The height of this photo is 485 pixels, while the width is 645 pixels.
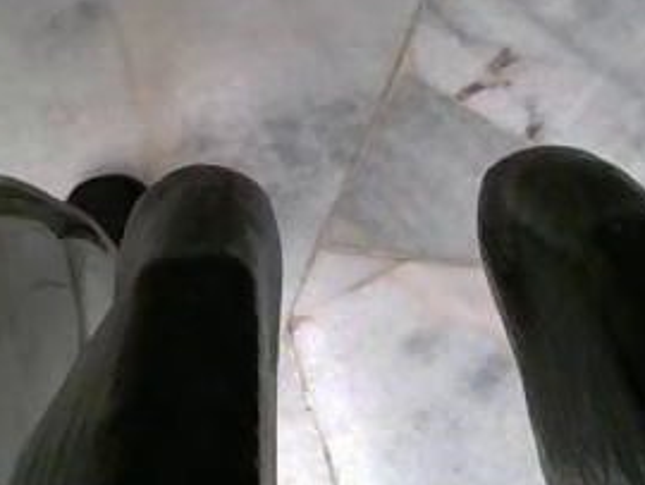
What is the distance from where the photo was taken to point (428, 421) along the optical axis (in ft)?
2.14

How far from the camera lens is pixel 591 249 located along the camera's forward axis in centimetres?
7.8

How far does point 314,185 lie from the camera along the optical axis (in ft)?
2.06

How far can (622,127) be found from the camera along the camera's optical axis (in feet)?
2.10

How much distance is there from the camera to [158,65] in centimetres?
61.1

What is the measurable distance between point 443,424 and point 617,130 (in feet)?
0.74

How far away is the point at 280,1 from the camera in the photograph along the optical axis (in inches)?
24.06

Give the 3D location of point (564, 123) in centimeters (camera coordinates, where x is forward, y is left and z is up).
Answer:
(63.6, -15.8, 7.9)

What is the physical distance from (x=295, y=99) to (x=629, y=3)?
0.748 ft

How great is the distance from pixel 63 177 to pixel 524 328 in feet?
1.83

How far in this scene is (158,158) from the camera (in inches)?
24.37

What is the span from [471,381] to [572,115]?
7.33 inches

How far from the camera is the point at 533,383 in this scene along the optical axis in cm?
9.3

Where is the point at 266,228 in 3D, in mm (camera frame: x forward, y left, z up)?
(90, 5, 1)

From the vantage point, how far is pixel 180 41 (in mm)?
610

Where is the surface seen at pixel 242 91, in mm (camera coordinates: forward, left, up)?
(617, 52, 97)
